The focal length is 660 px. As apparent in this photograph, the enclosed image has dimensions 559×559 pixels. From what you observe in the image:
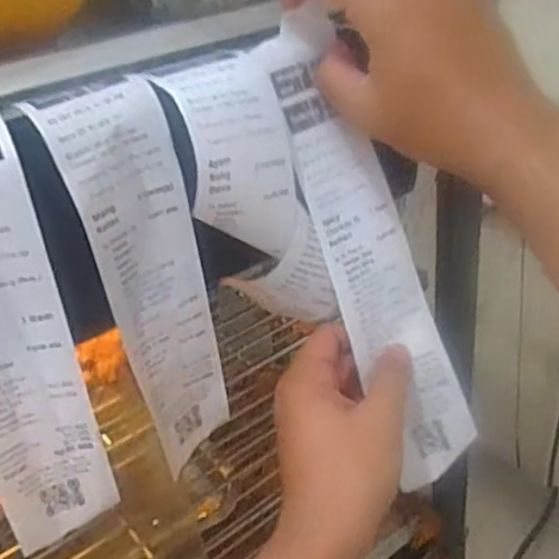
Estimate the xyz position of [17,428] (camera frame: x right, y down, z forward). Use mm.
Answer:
(-126, 72, 320)

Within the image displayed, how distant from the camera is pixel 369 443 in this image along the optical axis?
32.3 cm

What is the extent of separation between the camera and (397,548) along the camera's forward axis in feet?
2.100

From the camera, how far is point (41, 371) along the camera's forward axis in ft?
1.021

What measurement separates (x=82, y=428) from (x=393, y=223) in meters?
0.198

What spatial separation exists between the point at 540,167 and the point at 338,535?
18.3cm

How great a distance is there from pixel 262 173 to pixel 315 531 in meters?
0.168

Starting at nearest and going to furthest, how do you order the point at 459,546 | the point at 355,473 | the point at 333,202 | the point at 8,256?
the point at 8,256 → the point at 355,473 → the point at 333,202 → the point at 459,546

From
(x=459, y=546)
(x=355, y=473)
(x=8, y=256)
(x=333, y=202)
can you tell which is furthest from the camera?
(x=459, y=546)

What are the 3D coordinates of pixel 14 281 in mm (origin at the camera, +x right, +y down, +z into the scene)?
(-113, 1, 285)

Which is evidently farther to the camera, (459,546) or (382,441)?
(459,546)

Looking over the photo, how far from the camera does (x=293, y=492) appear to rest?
1.046 feet

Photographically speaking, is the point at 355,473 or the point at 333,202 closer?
the point at 355,473

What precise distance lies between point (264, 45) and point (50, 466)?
239mm

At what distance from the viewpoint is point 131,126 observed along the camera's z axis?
29.5 cm

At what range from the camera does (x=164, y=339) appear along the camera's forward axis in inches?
14.02

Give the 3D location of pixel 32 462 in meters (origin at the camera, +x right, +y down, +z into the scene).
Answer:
(-0.124, 0.092, 0.332)

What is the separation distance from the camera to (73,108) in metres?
0.283

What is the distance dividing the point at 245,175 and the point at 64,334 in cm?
11.0

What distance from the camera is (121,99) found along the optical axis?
0.961 feet

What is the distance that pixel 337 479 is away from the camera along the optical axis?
314 mm

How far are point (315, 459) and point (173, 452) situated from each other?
112 mm

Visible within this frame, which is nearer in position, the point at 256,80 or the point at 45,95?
the point at 45,95
